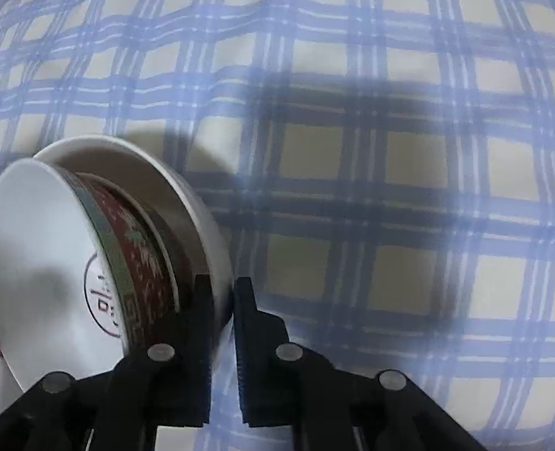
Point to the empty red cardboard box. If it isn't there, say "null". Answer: null
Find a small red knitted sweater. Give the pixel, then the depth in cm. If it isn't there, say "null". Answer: null
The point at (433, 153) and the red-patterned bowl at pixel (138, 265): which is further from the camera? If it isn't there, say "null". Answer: the point at (433, 153)
